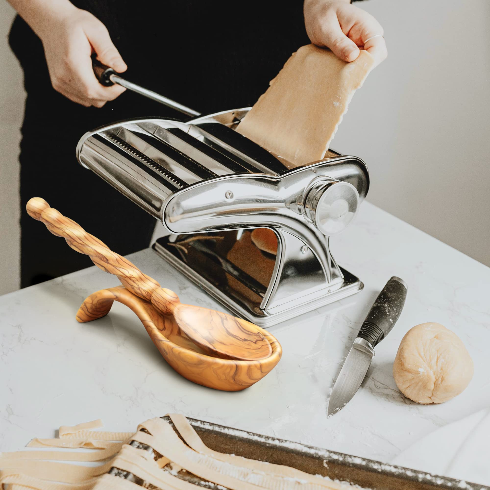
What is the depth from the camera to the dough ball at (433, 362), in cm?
62.4
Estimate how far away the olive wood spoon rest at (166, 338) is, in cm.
62.3
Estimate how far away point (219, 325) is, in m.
0.665
